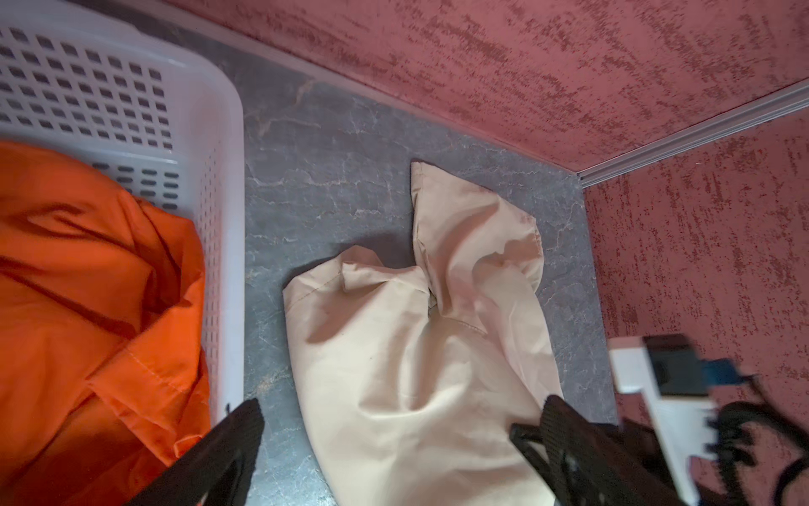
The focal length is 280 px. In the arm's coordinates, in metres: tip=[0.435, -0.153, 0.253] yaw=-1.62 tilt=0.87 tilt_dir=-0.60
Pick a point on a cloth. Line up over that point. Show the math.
Cloth: pixel (422, 355)
Going straight down, the gripper lands at: (275, 357)
Gap right in the picture ≈ 0.139 m
Gap up in the picture ≈ -0.001 m
Picture right, in the arm's axes = (cos(yaw), sin(yaw)) = (cos(-1.62), sin(-1.62)) = (-0.049, -0.999)
Picture up, in the arm's axes = (-sin(yaw), cos(yaw)) = (0.999, -0.049)
Move = gap right × picture right + gap up × picture up = 0.139 × (-0.049, -0.999) + (-0.001) × (0.999, -0.049) = (-0.008, -0.139) m
New position = tip + move = (0.435, -0.153) + (-0.008, -0.139) = (0.427, -0.292) m
Length of the move = √((-0.008)² + (-0.139)²) = 0.139 m
Lined up to begin with (within 0.02 m)? 0.139 ≥ 0.02, so no
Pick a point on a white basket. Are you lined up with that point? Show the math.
White basket: pixel (108, 95)
Going straight down, the gripper lands at: (275, 357)
Gap right in the picture ≈ -0.143 m
Gap up in the picture ≈ 0.186 m
Picture right, in the arm's axes = (cos(yaw), sin(yaw)) = (cos(-1.62), sin(-1.62)) = (-0.049, -0.999)
Picture up, in the arm's axes = (-sin(yaw), cos(yaw)) = (0.999, -0.049)
Move = gap right × picture right + gap up × picture up = -0.143 × (-0.049, -0.999) + 0.186 × (0.999, -0.049) = (0.193, 0.134) m
New position = tip + move = (0.435, -0.153) + (0.193, 0.134) = (0.628, -0.019) m
Length of the move = √(0.193² + 0.134²) = 0.235 m
Lined up (within 0.02 m)? 0.235 ≥ 0.02, so no
